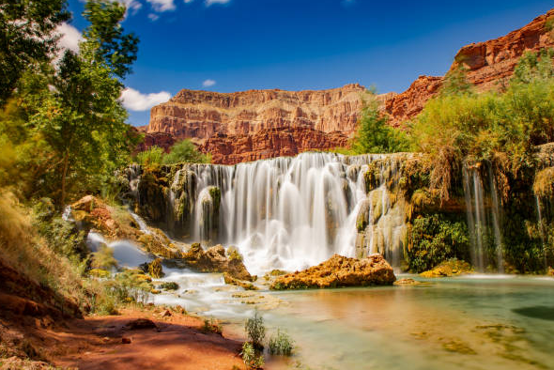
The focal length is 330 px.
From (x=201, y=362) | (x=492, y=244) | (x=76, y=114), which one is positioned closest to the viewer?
(x=201, y=362)

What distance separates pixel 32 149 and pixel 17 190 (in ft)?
4.02

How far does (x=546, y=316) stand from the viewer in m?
7.11

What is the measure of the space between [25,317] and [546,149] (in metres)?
18.9

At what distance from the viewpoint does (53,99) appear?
28.0 feet

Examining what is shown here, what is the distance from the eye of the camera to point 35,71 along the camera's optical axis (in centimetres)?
957

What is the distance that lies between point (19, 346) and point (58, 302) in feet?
7.34

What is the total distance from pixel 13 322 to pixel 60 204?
675cm

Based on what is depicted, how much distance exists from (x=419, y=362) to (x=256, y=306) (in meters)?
5.10

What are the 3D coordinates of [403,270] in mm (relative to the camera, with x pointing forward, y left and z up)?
(16170, -6233, -4244)

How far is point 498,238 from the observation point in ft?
49.5

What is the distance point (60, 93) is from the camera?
9.20 meters

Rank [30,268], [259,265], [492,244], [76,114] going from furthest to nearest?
1. [259,265]
2. [492,244]
3. [76,114]
4. [30,268]

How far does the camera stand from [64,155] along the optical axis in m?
9.11

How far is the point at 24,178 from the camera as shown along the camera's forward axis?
722 cm

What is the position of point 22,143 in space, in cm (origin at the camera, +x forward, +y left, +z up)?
(751, 589, 96)

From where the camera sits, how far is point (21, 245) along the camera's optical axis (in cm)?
554

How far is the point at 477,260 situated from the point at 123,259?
53.3 ft

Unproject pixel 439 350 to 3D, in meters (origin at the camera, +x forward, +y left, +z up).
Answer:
(4.94, -2.46, -2.50)

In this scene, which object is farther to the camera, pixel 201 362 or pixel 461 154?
pixel 461 154

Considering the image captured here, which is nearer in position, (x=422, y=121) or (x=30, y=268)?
(x=30, y=268)

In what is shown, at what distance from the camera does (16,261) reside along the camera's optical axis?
193 inches

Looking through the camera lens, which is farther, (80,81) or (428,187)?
(428,187)
